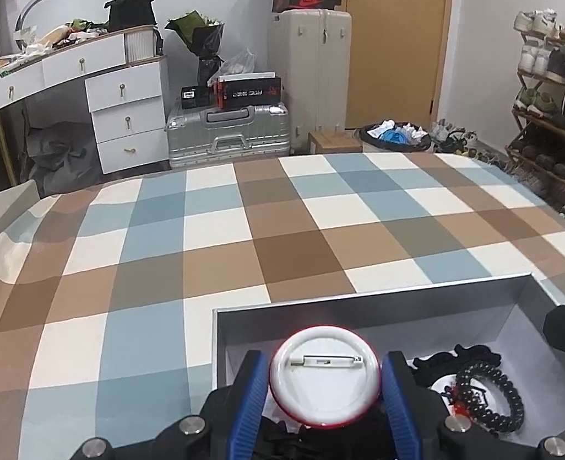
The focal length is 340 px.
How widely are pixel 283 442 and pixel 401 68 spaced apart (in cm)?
230.3

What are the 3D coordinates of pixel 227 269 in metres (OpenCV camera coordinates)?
(-0.045, 0.031, 0.274)

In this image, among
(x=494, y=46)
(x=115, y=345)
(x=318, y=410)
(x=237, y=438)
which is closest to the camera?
(x=237, y=438)

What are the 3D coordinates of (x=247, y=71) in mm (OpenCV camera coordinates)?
(-181, -748, 1478)

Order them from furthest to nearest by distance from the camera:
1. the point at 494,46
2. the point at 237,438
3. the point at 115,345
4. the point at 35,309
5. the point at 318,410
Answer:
the point at 494,46 > the point at 35,309 > the point at 115,345 > the point at 318,410 > the point at 237,438

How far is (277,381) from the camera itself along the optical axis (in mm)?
114

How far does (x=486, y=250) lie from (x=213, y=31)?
5.240 feet

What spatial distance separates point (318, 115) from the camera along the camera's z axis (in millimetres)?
1493

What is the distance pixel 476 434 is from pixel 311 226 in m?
0.27

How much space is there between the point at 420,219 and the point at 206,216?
22.4 cm

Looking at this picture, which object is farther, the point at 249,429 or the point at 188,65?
the point at 188,65

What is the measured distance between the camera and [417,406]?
0.251 ft

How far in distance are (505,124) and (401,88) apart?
72.6 centimetres

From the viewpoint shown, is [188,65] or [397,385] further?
[188,65]

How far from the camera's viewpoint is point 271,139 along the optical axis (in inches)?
51.57

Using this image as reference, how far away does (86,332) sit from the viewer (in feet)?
0.71

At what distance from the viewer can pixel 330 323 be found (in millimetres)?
160

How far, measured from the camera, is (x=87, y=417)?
15.9 cm

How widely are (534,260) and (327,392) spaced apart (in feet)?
0.96

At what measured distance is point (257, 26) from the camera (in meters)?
1.65

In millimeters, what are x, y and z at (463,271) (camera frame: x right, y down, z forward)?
(157, 33, 263)

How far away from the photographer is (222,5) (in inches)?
60.58

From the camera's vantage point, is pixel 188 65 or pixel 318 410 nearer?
pixel 318 410
